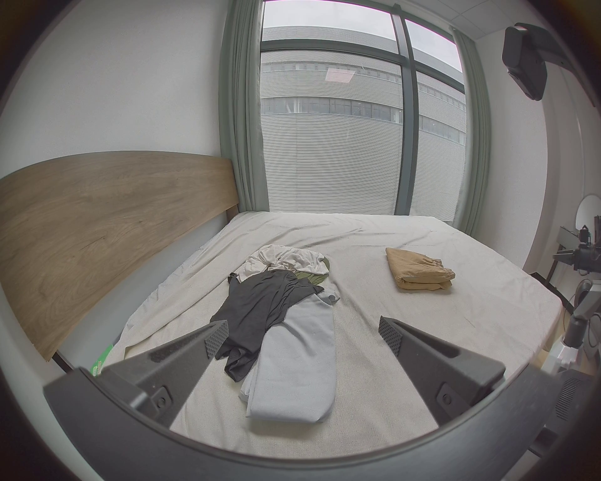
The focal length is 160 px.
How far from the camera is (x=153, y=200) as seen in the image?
478 mm

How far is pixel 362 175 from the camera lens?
142.6cm

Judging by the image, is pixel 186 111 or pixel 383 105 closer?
pixel 186 111

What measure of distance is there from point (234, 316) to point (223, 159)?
1159 mm

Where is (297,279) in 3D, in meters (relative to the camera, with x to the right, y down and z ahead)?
(-0.007, 0.127, 0.529)

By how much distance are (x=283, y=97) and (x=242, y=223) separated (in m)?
1.173

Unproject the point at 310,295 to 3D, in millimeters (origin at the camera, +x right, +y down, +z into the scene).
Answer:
(31, 156, 451)

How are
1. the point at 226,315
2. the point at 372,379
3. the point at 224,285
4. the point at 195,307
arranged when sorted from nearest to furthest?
the point at 372,379 → the point at 226,315 → the point at 195,307 → the point at 224,285

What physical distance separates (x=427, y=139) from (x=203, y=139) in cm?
193.3

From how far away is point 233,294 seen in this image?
425 millimetres

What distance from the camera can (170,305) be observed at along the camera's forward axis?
384 millimetres

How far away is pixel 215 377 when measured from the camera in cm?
22.7

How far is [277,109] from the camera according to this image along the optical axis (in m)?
1.188

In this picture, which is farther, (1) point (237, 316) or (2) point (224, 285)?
(2) point (224, 285)

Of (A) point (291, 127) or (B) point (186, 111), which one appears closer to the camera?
(B) point (186, 111)

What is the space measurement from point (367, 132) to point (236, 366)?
177.5 cm

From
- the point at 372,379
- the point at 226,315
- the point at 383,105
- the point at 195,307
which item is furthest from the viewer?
the point at 383,105

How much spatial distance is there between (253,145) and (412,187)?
149.6 centimetres

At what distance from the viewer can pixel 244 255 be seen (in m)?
0.705

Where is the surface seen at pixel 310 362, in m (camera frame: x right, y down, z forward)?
(0.020, 0.248, 0.284)

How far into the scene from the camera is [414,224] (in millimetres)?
1161

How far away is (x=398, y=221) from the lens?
1228 mm

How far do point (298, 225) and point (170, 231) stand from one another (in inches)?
28.87
